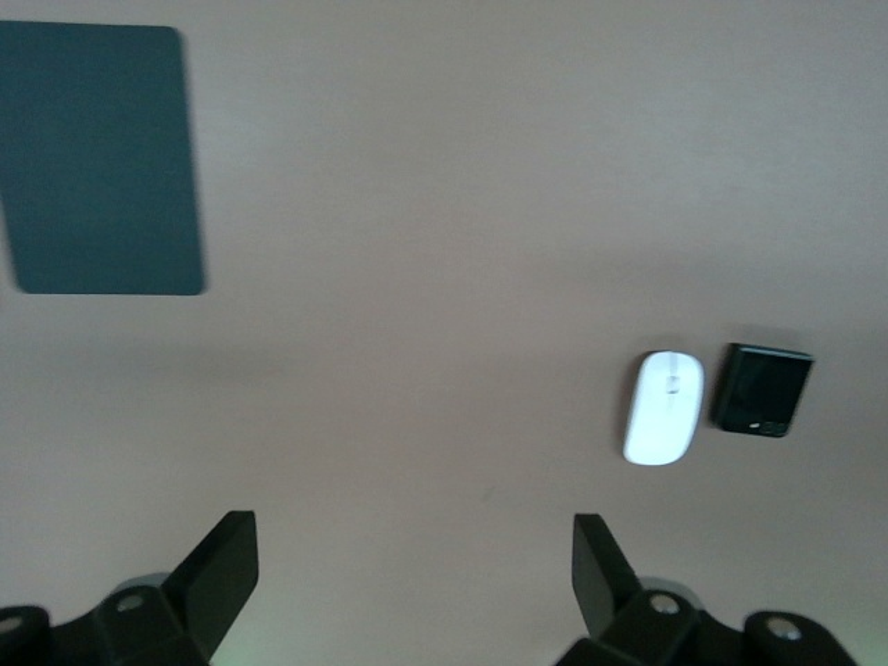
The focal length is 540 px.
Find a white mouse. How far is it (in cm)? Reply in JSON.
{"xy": [663, 415], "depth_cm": 48.3}
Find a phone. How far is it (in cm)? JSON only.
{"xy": [763, 378], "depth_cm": 49.1}
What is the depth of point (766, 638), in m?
0.094
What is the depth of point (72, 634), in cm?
10.2
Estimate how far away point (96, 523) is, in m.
0.517
